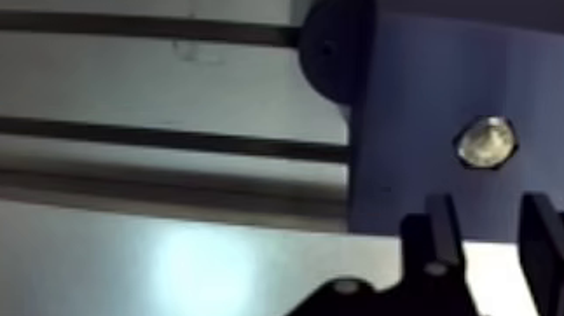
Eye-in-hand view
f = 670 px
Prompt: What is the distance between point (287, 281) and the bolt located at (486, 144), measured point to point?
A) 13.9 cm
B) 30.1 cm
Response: A

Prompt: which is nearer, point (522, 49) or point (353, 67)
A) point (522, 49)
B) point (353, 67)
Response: A

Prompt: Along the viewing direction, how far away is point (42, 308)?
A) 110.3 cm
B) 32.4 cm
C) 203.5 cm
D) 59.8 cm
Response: B

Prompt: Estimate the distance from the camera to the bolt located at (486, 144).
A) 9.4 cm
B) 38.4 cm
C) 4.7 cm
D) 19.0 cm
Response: D

